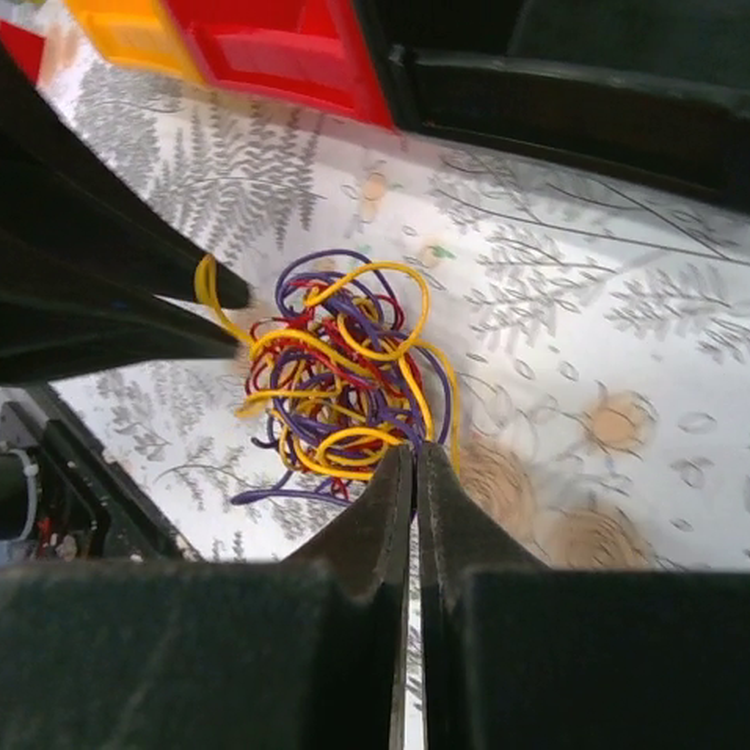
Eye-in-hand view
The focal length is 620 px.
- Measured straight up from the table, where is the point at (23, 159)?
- Approximately 11.6 cm.
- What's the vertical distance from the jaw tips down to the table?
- Approximately 5.6 cm.
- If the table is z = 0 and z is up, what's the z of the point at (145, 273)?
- Approximately 7.4 cm.
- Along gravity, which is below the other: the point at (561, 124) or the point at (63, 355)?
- The point at (561, 124).
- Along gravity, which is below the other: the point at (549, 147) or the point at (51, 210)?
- The point at (549, 147).
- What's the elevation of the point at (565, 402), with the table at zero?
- Approximately 0.0 cm.
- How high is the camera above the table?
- Approximately 17.0 cm.
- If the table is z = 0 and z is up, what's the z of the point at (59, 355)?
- Approximately 9.2 cm.
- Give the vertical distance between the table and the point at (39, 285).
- Approximately 11.2 cm.
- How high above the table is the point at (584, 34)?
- Approximately 0.0 cm.
